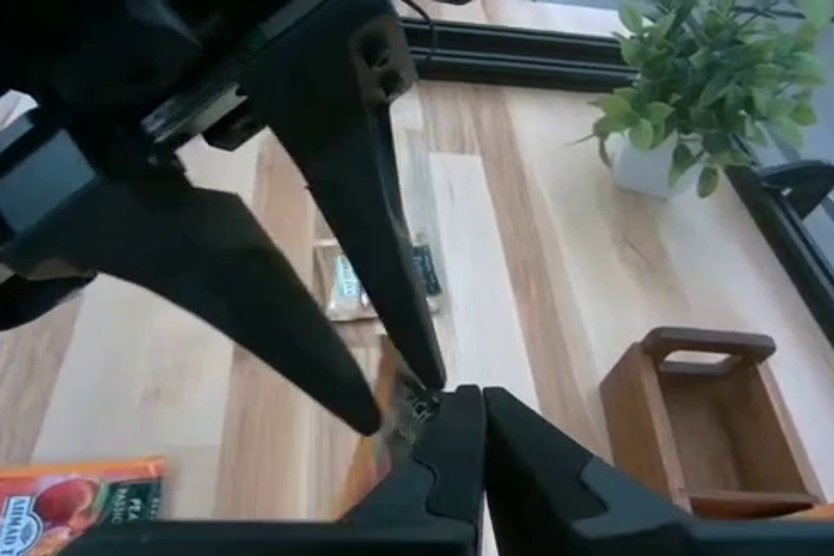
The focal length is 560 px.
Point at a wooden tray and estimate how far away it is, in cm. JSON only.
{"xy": [701, 428], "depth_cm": 32.2}
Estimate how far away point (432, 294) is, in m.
0.356
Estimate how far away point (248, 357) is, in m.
0.314
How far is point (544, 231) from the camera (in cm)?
41.2
